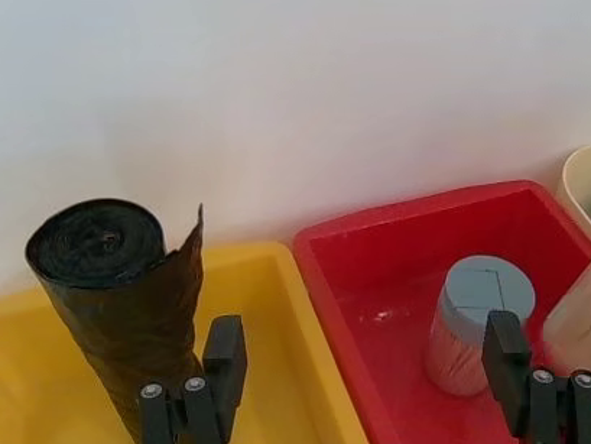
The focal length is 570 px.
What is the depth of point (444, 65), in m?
0.326
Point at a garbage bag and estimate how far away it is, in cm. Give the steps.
Position in the image: (123, 311)
Edges: (76, 342), (203, 267)
Size in pixels = sqrt((203 - 76)^2 + (342 - 267)^2) = 147 px
Real size ≈ 5.7 cm
Depth = focal length * real size / size in pixels = 570 * 5.7 / 147 = 22.1 cm
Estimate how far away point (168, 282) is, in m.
0.211
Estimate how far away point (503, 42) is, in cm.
33.1
